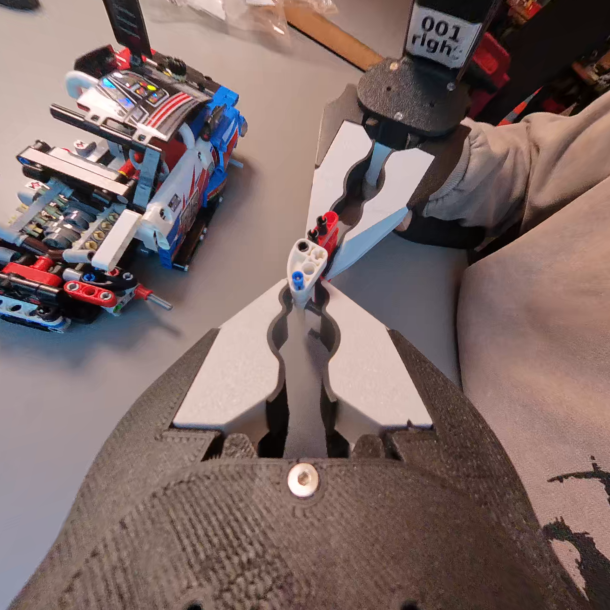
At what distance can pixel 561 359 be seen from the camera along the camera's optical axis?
0.18 metres

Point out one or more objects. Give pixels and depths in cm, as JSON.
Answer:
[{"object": "red beam", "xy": [328, 231], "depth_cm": 13.1}, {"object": "part-built race car", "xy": [142, 171], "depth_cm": 15.0}]

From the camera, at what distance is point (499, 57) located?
76.3cm

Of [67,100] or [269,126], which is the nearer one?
[67,100]

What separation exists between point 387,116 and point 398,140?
17 millimetres

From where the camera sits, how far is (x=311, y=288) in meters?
0.11

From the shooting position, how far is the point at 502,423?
0.656 feet

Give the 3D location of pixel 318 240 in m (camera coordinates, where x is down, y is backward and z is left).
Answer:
(-0.032, -0.127, -0.007)

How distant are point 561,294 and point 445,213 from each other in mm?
148

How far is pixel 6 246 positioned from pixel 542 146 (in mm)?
438

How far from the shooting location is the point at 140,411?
6.6 cm

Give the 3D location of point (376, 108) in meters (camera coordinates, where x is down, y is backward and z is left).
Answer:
(-0.128, -0.167, -0.047)

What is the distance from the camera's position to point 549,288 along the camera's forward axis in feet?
0.69

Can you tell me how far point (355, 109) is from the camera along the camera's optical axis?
0.17m

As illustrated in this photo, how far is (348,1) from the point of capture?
551 millimetres

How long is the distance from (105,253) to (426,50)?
0.752ft

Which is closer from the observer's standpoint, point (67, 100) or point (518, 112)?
point (67, 100)

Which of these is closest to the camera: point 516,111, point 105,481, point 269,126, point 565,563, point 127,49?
point 105,481
